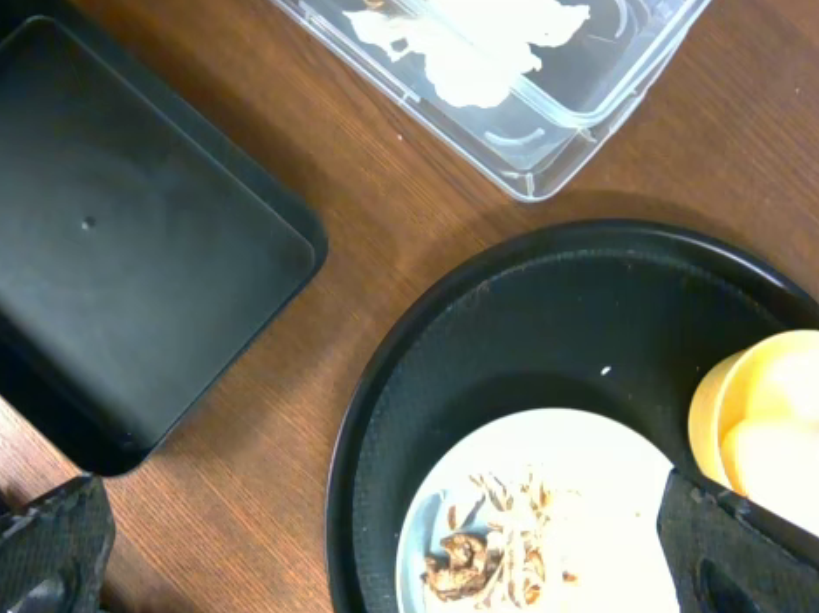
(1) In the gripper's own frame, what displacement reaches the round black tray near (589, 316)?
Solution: It's 12.8 cm right, 9.7 cm down and 25.3 cm forward in the gripper's frame.
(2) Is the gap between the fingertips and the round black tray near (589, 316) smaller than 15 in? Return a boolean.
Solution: true
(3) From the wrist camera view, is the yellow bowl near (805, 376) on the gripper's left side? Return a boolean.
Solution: false
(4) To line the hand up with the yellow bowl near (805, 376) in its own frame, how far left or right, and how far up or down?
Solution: In the tool frame, pointing the fingers straight at the yellow bowl near (805, 376) calls for a shift of 25.1 cm right and 11.8 cm down.
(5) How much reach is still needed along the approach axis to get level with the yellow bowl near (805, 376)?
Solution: About 21.5 cm along the axis.
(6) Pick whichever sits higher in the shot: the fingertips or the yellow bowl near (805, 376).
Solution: The yellow bowl near (805, 376) is higher in the shot.
